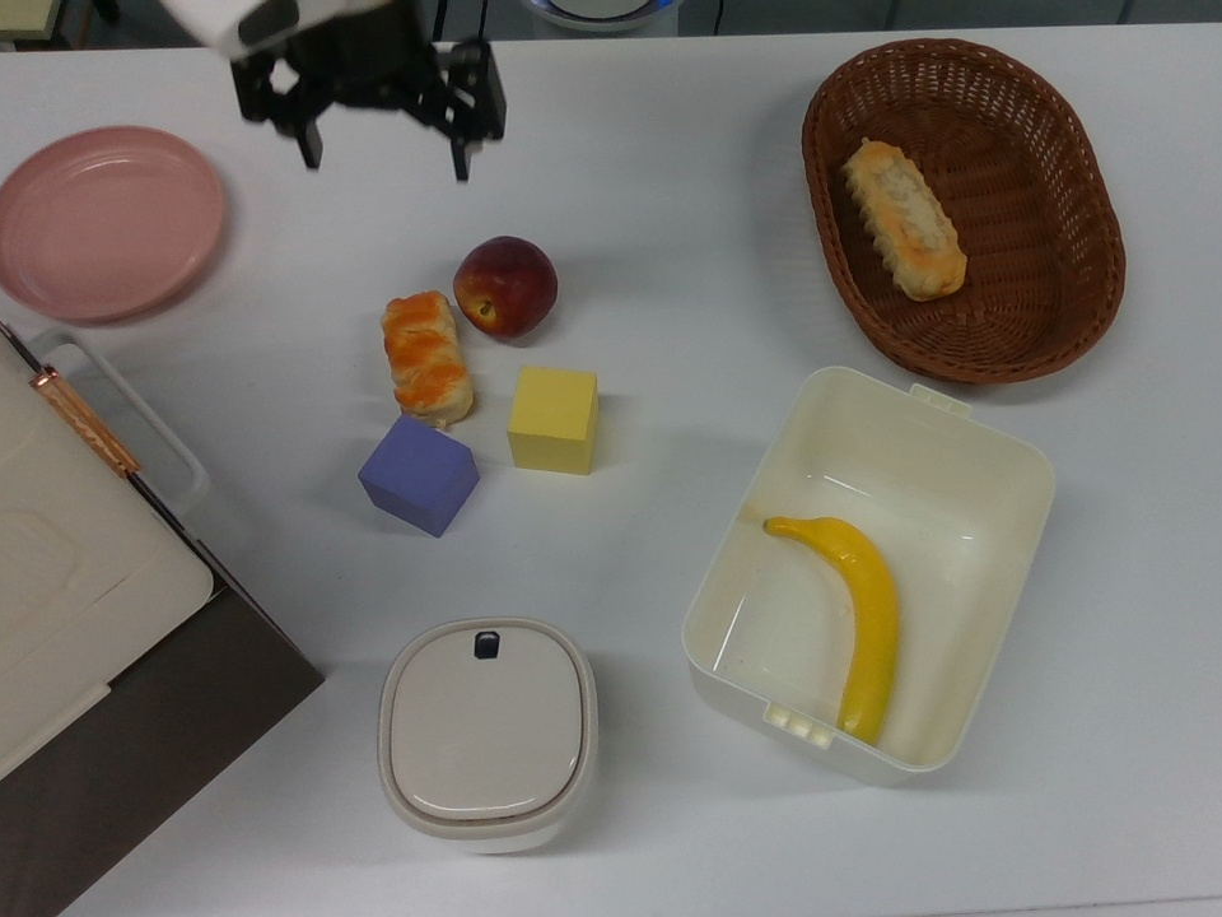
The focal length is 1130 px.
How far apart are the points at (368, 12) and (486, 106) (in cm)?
9.9
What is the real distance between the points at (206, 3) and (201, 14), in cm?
0.6
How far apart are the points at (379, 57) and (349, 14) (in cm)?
3.1
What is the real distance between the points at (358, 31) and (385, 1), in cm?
2.0
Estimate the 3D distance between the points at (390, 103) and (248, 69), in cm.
7.8
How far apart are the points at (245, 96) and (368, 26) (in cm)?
12.4
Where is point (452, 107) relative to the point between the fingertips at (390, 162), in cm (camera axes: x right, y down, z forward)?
4.8, -2.3, -3.8
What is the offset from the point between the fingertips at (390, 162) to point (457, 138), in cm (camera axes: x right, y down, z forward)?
5.2, -0.3, -4.3
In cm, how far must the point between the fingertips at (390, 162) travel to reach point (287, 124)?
7.0
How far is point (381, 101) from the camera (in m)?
0.646
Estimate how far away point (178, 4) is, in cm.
52.2
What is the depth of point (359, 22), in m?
0.572
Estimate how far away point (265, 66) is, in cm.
64.2
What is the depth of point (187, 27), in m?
0.527
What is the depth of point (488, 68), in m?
0.654
